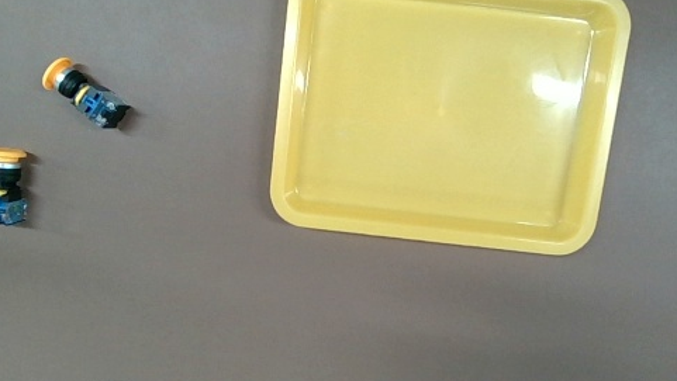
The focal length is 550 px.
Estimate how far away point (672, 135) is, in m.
0.558
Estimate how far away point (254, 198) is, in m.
0.581
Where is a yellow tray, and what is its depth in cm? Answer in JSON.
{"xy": [449, 120], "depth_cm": 56.6}
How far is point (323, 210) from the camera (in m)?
0.571
